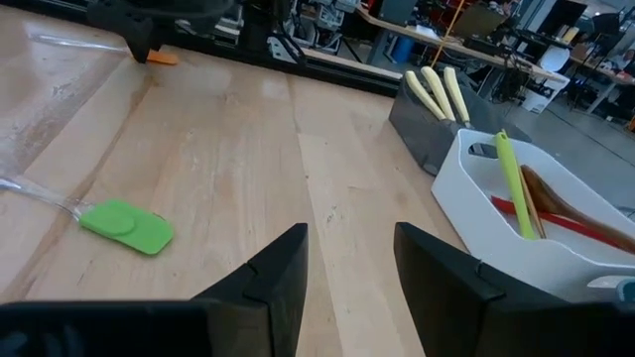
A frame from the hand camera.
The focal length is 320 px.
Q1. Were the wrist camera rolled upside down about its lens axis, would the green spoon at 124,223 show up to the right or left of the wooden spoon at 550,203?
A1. right

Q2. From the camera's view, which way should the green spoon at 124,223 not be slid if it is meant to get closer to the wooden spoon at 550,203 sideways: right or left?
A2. left

